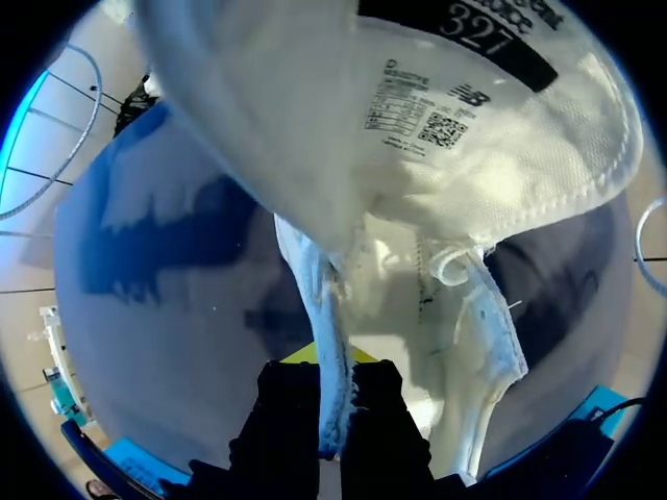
> The spot at x=147, y=243 — depth? Answer in inches.
7.3
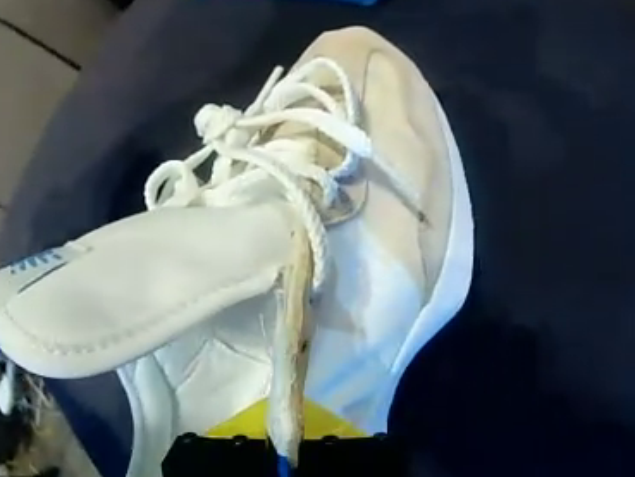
> The spot at x=532, y=229 — depth? Answer in inches.
9.3
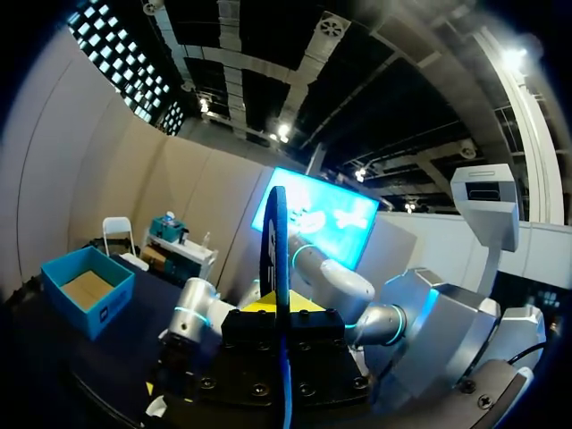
> The spot at x=175, y=94 — depth? Answer in inches.
206.0
